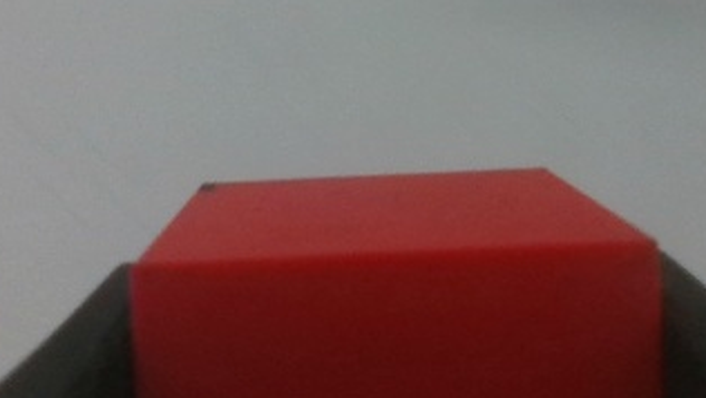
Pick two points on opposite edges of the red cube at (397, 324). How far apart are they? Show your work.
Actual size: about 5.3 cm
Edge pixels: (132, 324), (660, 324)
Size in the image = 660 - 132 = 528 px
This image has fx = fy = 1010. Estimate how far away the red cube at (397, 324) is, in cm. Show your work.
Distance from the camera = focal length * actual size / size in the image = 1010 * 5.3 / 528 = 10.1 cm
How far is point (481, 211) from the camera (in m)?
0.144
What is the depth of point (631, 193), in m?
0.263
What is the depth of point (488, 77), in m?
0.259
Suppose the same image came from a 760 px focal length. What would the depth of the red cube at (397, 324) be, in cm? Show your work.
Distance from the camera = focal length * actual size / size in the image = 760 * 5.3 / 528 = 7.6 cm
